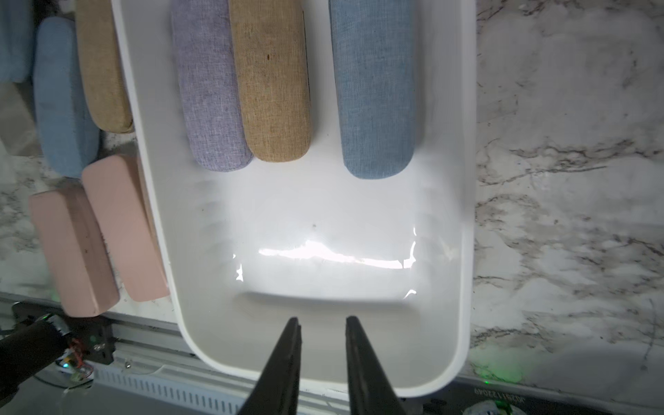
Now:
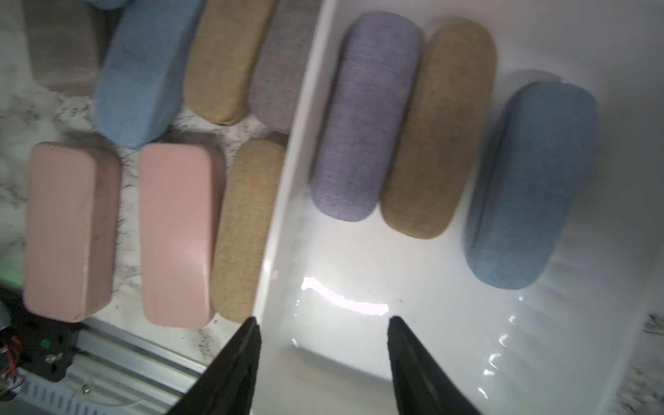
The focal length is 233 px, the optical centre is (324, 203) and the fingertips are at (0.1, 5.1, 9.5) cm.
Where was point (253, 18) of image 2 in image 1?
[103, 35]
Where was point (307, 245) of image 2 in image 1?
[223, 204]
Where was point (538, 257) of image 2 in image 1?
[396, 133]
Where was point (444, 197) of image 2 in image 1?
[285, 113]
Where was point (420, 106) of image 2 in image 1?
[233, 41]
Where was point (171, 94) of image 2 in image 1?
[85, 124]
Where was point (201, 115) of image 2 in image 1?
[111, 131]
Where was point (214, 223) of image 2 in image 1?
[143, 210]
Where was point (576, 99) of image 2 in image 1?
out of view
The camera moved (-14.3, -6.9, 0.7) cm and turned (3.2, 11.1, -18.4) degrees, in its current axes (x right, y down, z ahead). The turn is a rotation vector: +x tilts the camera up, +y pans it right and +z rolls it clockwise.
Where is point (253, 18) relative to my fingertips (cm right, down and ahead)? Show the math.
Same point in image 1: (103, 35)
Lens distortion: small
With the camera's turn undone = (103, 35) rotated by (-3.2, -11.1, 18.4) degrees = (94, -54)
Parallax in x = 94 - 253 = -159 px
Pixels from centre = 94 - 324 = -230 px
Depth = (focal length · move right - pixels from centre · move ahead) / parallax = (233 · (-14.3) - (-230) · 0.7) / (-159) = (-3331.9 - (-161)) / (-159) = -3170.9 / (-159) = 19.9 cm
Right of the camera ≈ -6.1 cm
Down from the camera ≈ -14.7 cm
From the fingertips = (right, down, depth) - fingertips = (-6.1, -14.7, 19.9) - (0.1, 5.1, 9.5) = (-6.2, -19.8, 10.4) cm
Would the fingertips close on that exact spot? no
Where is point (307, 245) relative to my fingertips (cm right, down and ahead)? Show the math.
Same point in image 1: (223, 204)
Lens distortion: small
With the camera's turn undone = (223, 204) rotated by (-3.2, -11.1, 18.4) degrees = (168, 174)
Parallax in x = 168 - 307 = -139 px
Pixels from centre = 168 - 324 = -156 px
Depth = (focal length · move right - pixels from centre · move ahead) / parallax = (233 · (-14.3) - (-156) · 0.7) / (-139) = (-3331.9 - (-109.2)) / (-139) = -3222.7 / (-139) = 23.2 cm
Right of the camera ≈ -1.7 cm
Down from the camera ≈ 4.0 cm
From the fingertips = (right, down, depth) - fingertips = (-1.7, 4.0, 23.2) - (0.1, 5.1, 9.5) = (-1.8, -1.1, 13.7) cm
Would the fingertips close on that exact spot? no
